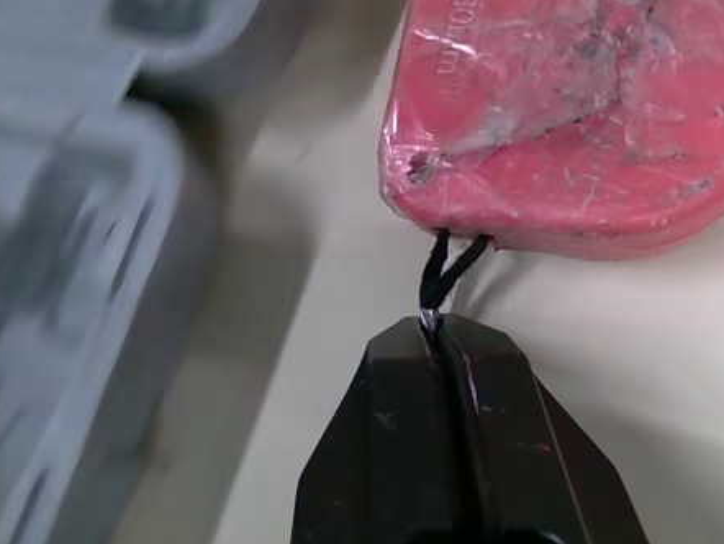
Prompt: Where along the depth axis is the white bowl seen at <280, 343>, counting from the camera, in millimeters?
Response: No white bowl visible.

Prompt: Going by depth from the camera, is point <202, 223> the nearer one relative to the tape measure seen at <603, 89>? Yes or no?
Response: No.

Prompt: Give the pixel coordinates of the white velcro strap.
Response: Can't see any white velcro strap.

